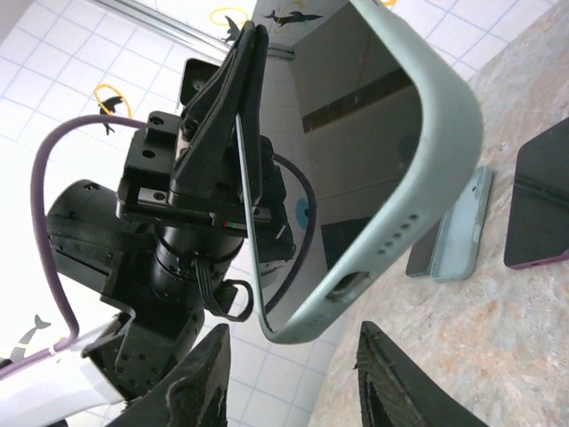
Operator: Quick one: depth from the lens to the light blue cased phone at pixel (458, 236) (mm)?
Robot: 441 mm
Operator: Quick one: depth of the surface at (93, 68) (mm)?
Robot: 795 mm
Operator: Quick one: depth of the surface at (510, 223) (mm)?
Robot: 347 mm
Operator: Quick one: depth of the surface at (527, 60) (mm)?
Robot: 465 mm
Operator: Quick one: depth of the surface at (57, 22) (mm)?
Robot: 801 mm
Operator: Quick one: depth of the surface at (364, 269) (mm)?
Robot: 68 mm
